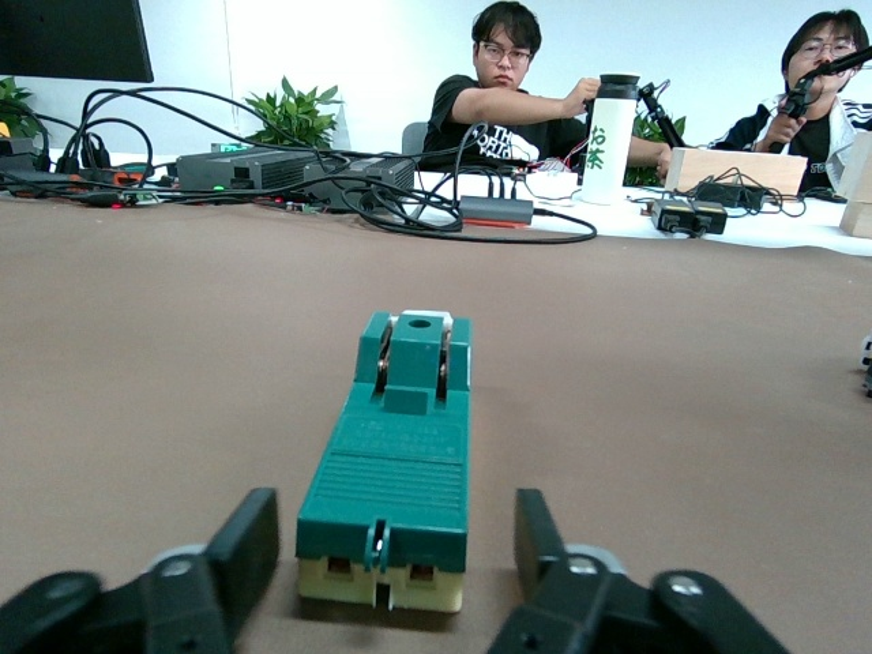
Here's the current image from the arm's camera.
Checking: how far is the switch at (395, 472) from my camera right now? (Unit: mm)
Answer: 149 mm
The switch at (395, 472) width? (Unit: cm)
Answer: 4 cm
